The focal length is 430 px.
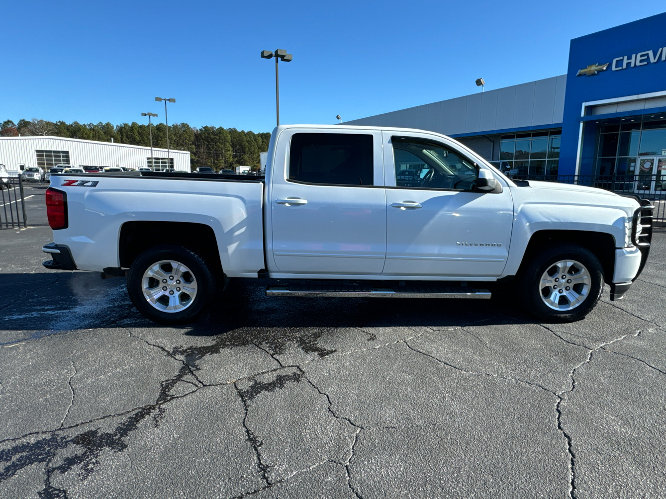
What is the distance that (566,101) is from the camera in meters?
26.2

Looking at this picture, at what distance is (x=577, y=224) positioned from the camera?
424cm

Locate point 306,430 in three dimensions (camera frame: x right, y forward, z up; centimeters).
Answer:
(-17, 272, -114)

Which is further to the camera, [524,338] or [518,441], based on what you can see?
[524,338]

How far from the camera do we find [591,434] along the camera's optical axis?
2.64 metres

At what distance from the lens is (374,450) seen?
2521mm

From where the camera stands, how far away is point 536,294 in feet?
14.5

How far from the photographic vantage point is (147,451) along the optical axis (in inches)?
99.7

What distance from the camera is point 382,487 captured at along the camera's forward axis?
87.7 inches

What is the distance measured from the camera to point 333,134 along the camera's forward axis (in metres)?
4.42

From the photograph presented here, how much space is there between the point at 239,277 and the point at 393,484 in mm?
2673

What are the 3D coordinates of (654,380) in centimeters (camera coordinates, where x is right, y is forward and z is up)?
(252, 329, -103)

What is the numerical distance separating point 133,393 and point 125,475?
93 centimetres

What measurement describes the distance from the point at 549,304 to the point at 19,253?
9069 mm

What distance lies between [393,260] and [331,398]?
5.56ft

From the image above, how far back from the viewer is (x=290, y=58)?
809 inches

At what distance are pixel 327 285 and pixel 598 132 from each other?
28.4 m

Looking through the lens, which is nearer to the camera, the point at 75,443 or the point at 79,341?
the point at 75,443

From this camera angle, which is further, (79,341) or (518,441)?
(79,341)

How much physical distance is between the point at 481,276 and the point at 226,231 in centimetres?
266

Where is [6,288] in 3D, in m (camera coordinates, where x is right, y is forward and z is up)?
(-4.42, 5.89, -0.53)
